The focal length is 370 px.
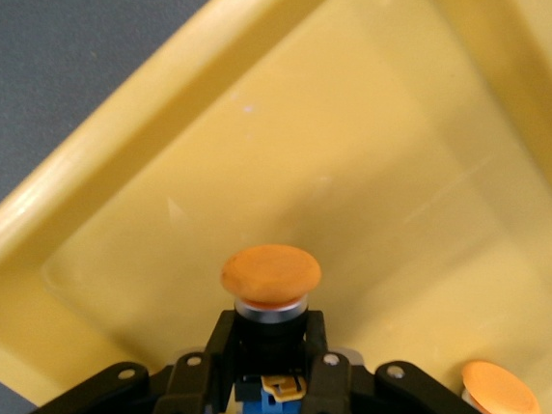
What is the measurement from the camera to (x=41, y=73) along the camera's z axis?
0.155 m

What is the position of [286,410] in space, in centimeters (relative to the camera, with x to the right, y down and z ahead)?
(0.4, 8.0, 14.6)

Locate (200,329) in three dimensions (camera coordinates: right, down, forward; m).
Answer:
(-0.039, 0.063, 0.192)

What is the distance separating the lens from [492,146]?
0.569 ft

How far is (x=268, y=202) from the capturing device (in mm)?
174

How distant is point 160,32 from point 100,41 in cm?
2.5

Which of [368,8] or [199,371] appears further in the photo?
[368,8]

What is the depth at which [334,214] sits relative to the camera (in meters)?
0.178

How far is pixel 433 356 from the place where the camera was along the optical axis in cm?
20.8

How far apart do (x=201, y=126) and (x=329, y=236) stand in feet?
0.258

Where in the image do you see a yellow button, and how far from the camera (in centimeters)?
(269,282), 13.6 centimeters

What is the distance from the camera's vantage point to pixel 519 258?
0.632 ft

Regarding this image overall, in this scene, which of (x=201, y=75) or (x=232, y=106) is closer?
(x=201, y=75)

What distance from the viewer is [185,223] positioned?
0.175 m

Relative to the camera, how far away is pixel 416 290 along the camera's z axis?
19.4 cm

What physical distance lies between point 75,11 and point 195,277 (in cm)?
12.4

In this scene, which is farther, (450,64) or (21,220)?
(450,64)

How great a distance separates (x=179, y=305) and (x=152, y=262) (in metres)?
0.026
